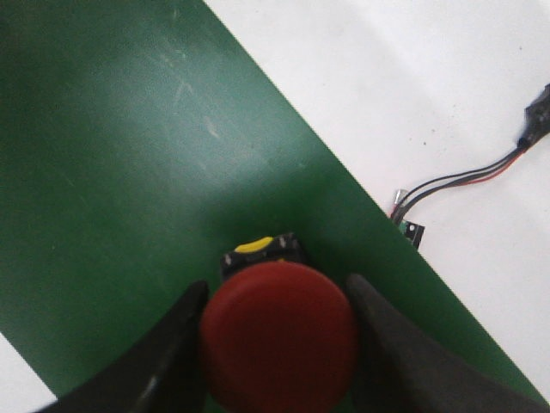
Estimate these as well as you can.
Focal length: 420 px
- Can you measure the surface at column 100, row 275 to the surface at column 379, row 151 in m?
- I'd say 0.159 m.
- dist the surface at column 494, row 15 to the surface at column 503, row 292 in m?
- approx 0.158 m
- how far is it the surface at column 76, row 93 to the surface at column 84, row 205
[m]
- About 0.045 m apart.
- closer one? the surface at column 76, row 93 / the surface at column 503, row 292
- Closer: the surface at column 76, row 93
